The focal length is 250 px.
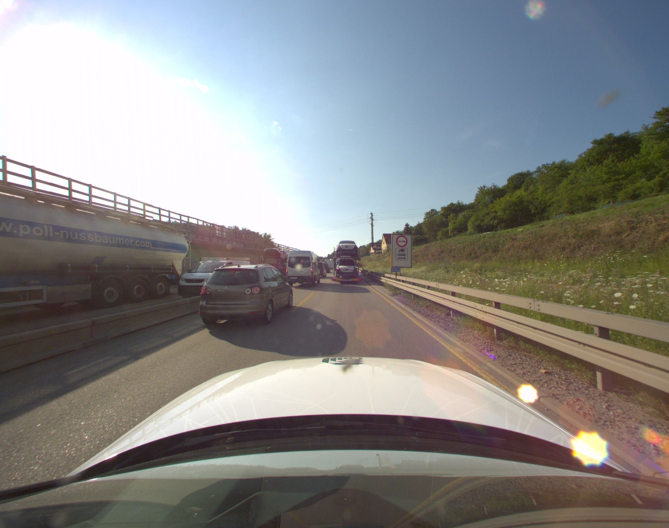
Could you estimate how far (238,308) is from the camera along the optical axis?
562cm

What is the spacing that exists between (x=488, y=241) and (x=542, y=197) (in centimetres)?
2976

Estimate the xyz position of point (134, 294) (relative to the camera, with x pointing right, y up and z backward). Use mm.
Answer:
(-8734, -1329, -10664)

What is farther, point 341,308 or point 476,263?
point 476,263

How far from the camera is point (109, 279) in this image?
9.56 m

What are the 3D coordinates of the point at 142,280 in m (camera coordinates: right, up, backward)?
(-8.71, -0.77, -11.12)

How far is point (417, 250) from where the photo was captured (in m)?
56.1

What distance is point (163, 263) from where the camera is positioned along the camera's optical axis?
12.7 meters

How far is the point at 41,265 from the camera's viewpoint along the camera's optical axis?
7.67m

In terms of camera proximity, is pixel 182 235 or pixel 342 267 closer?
pixel 182 235

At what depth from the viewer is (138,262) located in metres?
11.1

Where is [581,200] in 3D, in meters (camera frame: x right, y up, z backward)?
(42.30, 10.74, -43.64)

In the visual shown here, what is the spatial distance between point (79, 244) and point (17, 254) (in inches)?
60.3

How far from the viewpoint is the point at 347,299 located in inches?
451

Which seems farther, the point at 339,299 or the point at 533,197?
the point at 533,197

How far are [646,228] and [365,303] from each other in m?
22.1

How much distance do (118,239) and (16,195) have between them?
2.78 m

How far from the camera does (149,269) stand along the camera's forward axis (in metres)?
11.5

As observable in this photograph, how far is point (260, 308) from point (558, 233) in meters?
29.6

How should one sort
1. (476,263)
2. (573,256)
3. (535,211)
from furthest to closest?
(535,211) > (476,263) > (573,256)

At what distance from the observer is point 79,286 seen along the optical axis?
8.51 meters

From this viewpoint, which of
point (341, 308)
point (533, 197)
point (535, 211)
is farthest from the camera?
point (533, 197)

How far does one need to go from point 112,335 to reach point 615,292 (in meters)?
11.1
